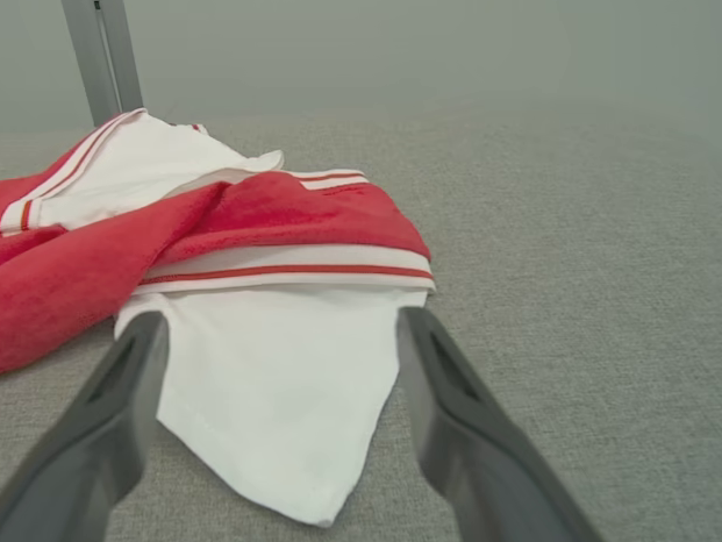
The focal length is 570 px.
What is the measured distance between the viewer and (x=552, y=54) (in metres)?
0.83

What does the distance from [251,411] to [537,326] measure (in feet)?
0.43

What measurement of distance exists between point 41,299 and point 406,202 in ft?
0.67

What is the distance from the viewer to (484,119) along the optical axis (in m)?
0.46

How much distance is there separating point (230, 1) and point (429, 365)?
73.3 cm

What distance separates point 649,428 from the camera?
225mm

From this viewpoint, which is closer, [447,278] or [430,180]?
[447,278]

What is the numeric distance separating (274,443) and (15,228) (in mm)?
168

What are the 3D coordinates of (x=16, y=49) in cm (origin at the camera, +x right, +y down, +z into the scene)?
(-44.2, -28.9, 67.9)

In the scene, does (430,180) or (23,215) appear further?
(430,180)

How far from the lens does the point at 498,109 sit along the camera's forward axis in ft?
1.56

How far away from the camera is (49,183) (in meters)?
0.30

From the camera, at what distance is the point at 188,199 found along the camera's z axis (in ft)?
0.82

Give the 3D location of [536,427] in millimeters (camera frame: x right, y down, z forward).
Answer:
(63, 57, 221)

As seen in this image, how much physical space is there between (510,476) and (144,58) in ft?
2.58

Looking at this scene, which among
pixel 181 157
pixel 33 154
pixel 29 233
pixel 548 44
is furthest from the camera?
pixel 548 44

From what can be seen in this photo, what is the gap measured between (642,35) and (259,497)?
2.823ft

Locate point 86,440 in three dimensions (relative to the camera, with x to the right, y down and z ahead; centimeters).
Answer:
(-3.7, 2.3, 7.2)

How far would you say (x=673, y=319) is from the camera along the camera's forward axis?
0.894 ft

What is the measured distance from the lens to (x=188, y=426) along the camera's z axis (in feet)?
0.64

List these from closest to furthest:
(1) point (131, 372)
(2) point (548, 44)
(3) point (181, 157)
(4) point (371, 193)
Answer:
(1) point (131, 372)
(4) point (371, 193)
(3) point (181, 157)
(2) point (548, 44)

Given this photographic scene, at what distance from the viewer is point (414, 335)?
0.10m
